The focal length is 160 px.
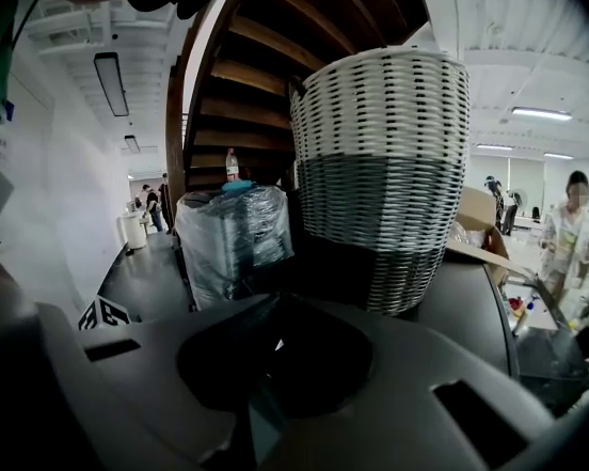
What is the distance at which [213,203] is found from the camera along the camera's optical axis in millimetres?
638

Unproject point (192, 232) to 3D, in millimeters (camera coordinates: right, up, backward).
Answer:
(-517, 7, -730)

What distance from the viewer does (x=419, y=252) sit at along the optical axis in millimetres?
232

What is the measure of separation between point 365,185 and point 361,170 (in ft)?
0.075

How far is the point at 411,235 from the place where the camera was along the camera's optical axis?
223 mm

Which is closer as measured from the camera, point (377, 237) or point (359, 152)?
point (359, 152)

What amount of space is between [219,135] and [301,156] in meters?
1.244

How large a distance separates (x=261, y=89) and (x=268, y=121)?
0.350 metres

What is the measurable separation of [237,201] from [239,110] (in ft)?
2.888

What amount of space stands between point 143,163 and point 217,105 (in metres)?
4.132

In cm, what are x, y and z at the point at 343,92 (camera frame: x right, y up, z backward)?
(7.1, 19.3, -16.9)

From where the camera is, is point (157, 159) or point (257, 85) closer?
point (257, 85)

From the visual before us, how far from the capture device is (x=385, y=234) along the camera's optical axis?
237mm

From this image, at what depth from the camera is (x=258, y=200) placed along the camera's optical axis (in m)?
0.752

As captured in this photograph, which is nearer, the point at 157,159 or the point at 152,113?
the point at 152,113

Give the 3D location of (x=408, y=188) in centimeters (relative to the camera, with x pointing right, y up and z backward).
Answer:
(15.8, 6.1, -19.4)

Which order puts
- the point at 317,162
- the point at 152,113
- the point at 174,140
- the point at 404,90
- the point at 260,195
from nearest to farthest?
the point at 404,90 → the point at 317,162 → the point at 260,195 → the point at 174,140 → the point at 152,113

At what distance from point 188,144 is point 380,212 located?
1.409 metres

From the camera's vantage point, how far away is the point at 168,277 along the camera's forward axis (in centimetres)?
181.8

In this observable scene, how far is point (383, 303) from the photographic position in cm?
27.7

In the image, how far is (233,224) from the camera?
0.693 m

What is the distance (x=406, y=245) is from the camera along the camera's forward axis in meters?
0.232

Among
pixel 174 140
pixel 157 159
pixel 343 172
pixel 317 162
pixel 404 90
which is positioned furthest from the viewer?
pixel 157 159
